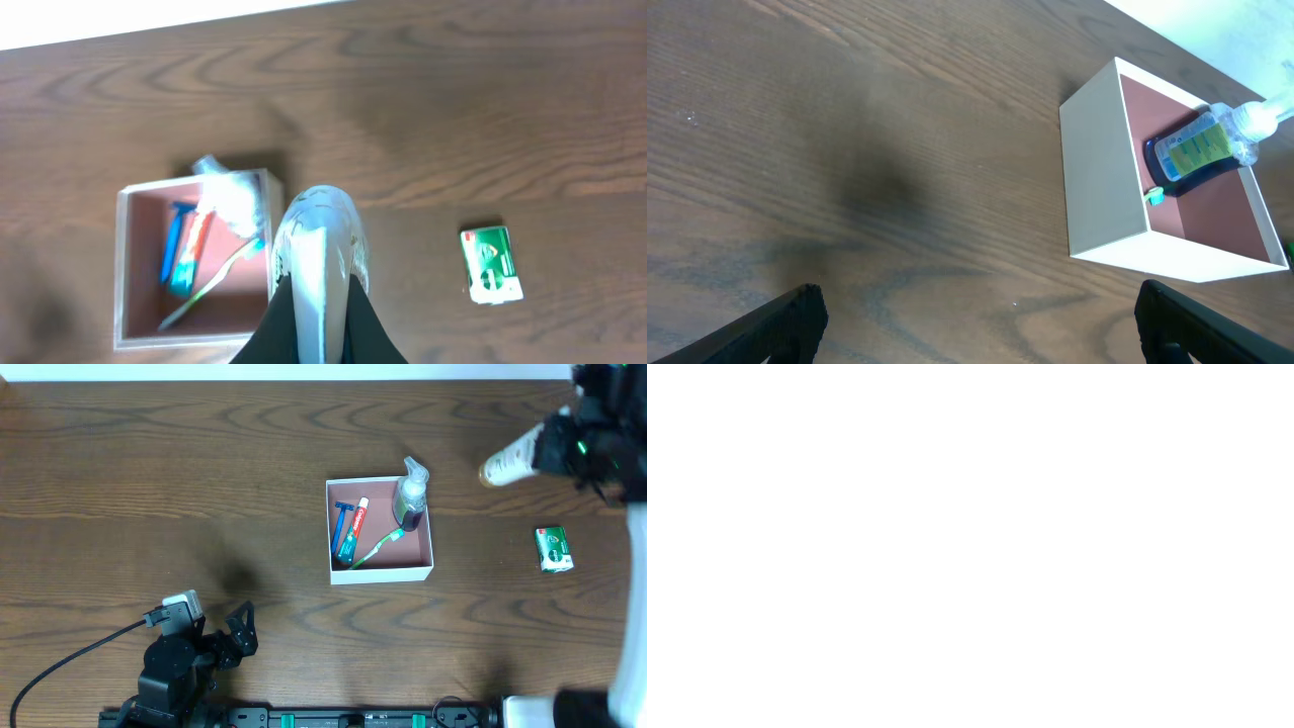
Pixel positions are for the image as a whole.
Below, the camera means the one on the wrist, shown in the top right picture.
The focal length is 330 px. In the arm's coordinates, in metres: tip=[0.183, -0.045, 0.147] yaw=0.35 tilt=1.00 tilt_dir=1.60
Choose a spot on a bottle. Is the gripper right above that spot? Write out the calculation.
Bottle: pixel (1199, 152)
Going straight down, the gripper lands at: (868, 325)
Offset right in the picture ≈ 0.325 m
Offset up in the picture ≈ 0.184 m
Picture right, in the arm's axes = (cos(yaw), sin(yaw)) = (cos(0.35), sin(0.35)) = (0.939, 0.343)
Picture up, in the arm's axes = (-sin(yaw), cos(yaw)) = (-0.343, 0.939)
Move = offset right × picture right + offset up × picture up = 0.325 × (0.939, 0.343) + 0.184 × (-0.343, 0.939) = (0.242, 0.284) m
Target = tip + move = (0.183, -0.045) + (0.242, 0.284) = (0.425, 0.239) m
Length of the move = √(0.242² + 0.284²) = 0.373 m
Lined up (within 0.02 m)? 0.373 ≥ 0.02, so no
